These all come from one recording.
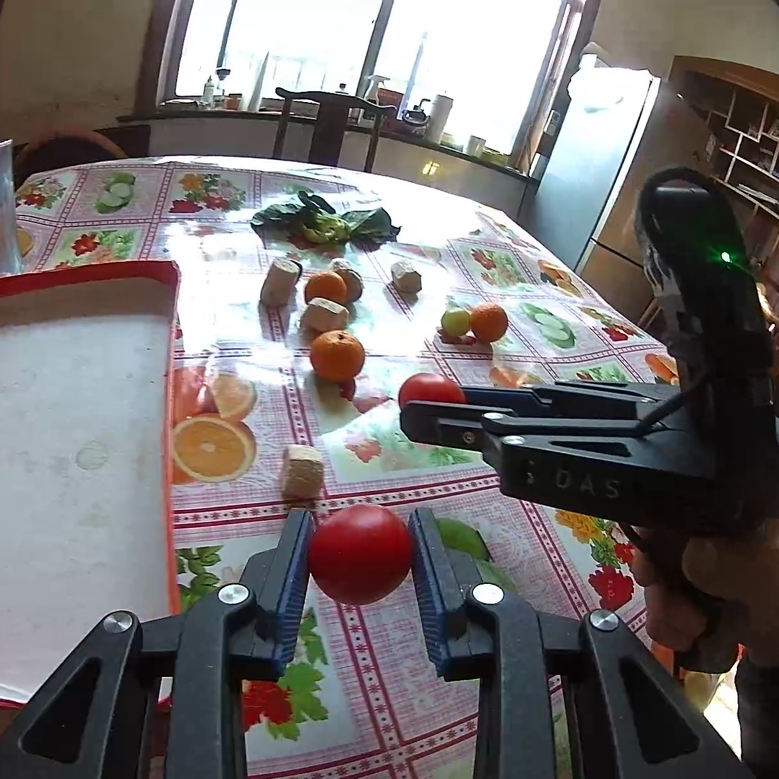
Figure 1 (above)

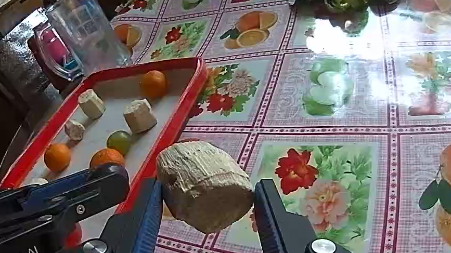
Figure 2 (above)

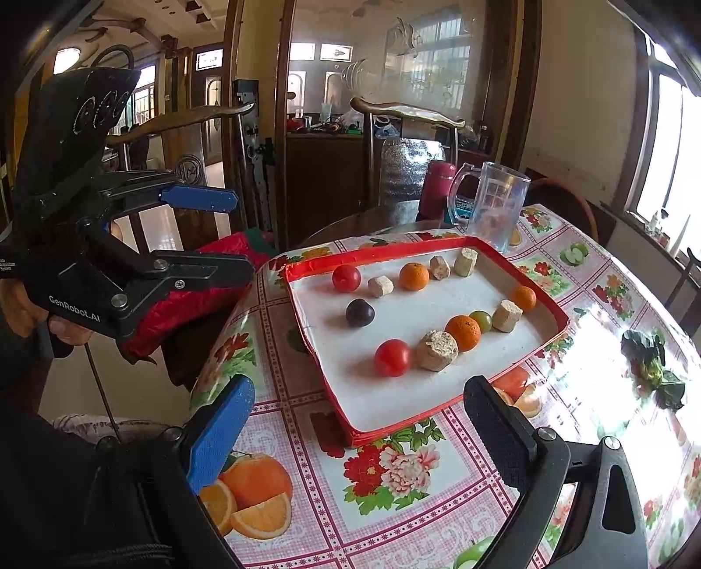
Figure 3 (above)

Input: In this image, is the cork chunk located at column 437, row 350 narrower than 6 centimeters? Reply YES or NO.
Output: YES
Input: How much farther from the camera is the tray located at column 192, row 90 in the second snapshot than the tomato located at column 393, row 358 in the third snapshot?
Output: 12.4 centimeters
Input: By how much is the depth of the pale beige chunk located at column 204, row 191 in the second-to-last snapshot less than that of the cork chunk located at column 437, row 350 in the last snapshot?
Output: 10.7 centimeters
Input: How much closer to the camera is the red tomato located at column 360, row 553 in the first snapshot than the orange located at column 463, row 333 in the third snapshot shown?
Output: 13.7 centimeters
